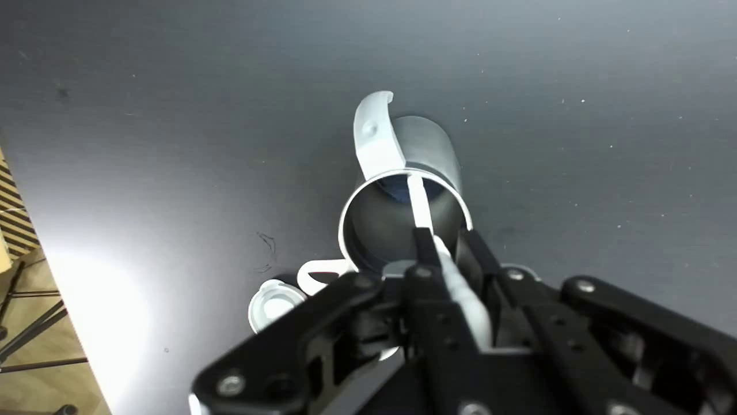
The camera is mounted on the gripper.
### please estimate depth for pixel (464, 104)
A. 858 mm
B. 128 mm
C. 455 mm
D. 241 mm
C. 455 mm

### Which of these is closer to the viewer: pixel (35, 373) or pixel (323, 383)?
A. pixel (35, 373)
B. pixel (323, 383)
B. pixel (323, 383)

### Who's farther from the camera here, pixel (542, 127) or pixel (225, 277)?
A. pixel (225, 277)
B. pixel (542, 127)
A. pixel (225, 277)

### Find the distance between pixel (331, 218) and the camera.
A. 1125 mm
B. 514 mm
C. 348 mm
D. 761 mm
B. 514 mm

